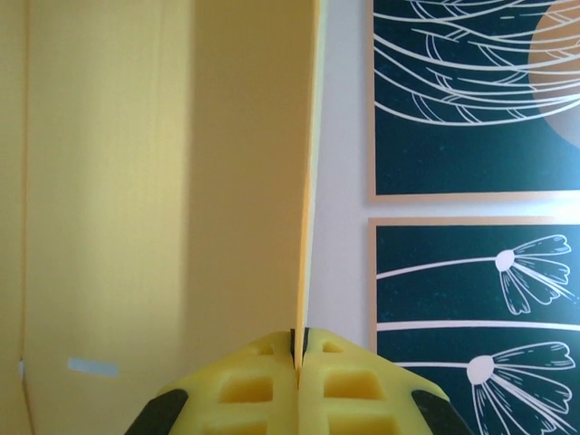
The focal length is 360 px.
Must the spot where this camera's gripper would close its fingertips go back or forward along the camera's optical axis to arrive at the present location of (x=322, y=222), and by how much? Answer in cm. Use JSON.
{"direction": "forward", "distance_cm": 43.3}

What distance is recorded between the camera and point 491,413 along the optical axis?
1.540ft

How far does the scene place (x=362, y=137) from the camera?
0.512 m

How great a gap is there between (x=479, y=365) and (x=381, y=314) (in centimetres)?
14.1

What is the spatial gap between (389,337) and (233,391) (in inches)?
18.72

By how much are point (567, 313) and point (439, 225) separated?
188mm

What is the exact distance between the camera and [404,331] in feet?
1.632

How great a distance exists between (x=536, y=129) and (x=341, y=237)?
28.9 centimetres

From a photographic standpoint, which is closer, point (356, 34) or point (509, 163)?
point (509, 163)

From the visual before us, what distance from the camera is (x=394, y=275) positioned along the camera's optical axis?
1.644 ft

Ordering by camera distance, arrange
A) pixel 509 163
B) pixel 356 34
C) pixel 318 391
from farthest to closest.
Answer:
pixel 356 34
pixel 509 163
pixel 318 391

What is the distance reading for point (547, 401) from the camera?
1.486 feet

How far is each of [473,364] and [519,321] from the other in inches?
3.26

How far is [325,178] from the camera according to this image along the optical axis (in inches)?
20.67

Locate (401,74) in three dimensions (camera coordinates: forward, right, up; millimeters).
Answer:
(499, 157, 205)

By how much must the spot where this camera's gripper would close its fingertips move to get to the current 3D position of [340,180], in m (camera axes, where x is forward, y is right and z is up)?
(0.427, 0.071, 0.093)

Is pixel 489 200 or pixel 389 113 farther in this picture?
pixel 389 113

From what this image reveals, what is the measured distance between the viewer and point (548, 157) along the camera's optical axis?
45.2 cm

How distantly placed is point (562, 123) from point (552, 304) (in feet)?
0.756

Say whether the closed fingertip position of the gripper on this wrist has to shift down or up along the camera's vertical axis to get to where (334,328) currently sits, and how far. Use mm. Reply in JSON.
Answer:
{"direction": "down", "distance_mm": 122}

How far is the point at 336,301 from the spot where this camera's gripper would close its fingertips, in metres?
0.441

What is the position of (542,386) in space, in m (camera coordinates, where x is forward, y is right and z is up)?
(0.454, 0.324, -0.212)

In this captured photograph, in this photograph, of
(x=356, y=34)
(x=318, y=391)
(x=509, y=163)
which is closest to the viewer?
(x=318, y=391)

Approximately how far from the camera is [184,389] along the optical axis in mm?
64

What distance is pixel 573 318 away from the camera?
446 millimetres

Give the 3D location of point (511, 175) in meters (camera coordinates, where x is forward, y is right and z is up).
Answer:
(0.464, 0.290, 0.060)

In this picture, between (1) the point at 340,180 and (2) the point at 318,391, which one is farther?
(1) the point at 340,180
